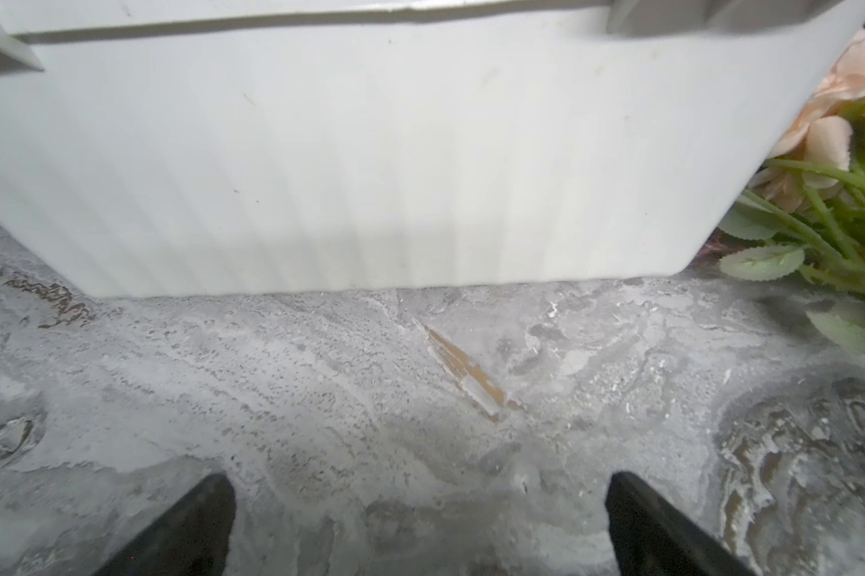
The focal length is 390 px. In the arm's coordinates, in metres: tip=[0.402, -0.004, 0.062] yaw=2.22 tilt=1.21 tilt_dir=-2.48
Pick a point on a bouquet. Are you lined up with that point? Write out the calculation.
Bouquet: pixel (845, 213)
Going straight down, the gripper lands at: (430, 532)
Error right in the picture ≈ 0.173 m
Error up in the picture ≈ 0.094 m
Picture right, in the arm's axes = (cos(yaw), sin(yaw)) = (cos(2.22), sin(2.22)) = (-0.605, 0.797)
Picture up, in the arm's axes = (-sin(yaw), cos(yaw)) = (-0.797, -0.605)
Move = error right × picture right + error up × picture up = 0.173 × (-0.605, 0.797) + 0.094 × (-0.797, -0.605) = (-0.180, 0.081) m
New position = tip + move = (0.402, -0.004) + (-0.180, 0.081) = (0.222, 0.077) m
Distance to move = √((-0.180)² + 0.081²) = 0.197 m
Lined up (within 0.02 m)? 0.197 ≥ 0.02, so no
